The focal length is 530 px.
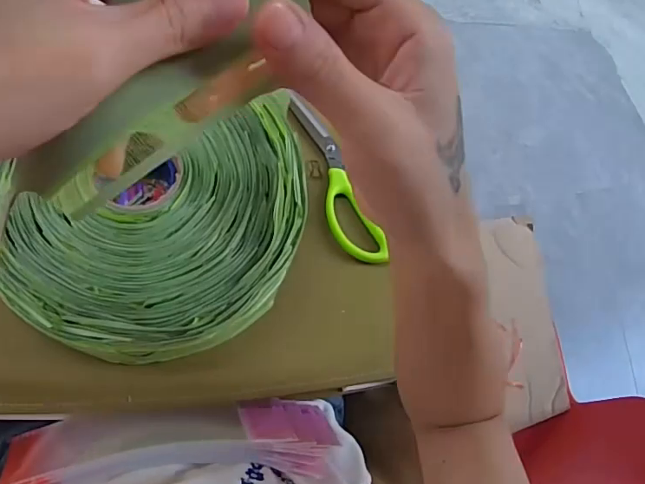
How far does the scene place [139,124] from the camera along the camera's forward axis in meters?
0.148

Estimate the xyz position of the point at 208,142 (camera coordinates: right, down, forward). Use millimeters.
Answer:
(-99, -88, 457)

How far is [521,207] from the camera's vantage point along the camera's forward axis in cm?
129.7

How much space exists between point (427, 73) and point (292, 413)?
0.344 metres

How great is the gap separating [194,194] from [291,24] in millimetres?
307

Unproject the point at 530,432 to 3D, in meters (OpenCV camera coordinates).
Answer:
(0.307, 0.254, 0.669)

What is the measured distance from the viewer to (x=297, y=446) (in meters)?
0.398

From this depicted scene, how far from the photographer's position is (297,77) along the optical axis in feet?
0.492

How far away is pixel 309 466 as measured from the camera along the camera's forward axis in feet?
1.294

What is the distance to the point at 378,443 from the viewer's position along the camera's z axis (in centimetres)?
53.2

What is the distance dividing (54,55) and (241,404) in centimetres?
37.6

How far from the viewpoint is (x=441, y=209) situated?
0.184 metres

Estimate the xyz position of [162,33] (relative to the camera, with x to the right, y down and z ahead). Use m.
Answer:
(-0.040, -0.056, 0.129)

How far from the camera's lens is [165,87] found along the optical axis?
14.8 centimetres

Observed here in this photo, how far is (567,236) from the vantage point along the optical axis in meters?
1.251
